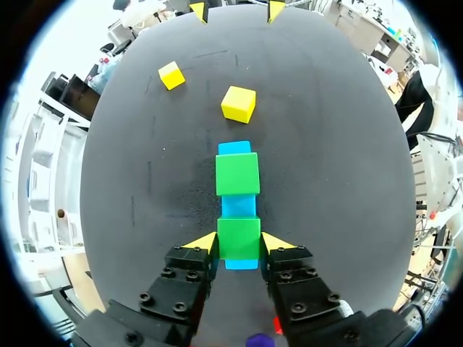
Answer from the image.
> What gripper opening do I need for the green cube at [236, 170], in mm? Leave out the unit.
30
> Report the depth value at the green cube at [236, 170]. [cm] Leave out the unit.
10.8
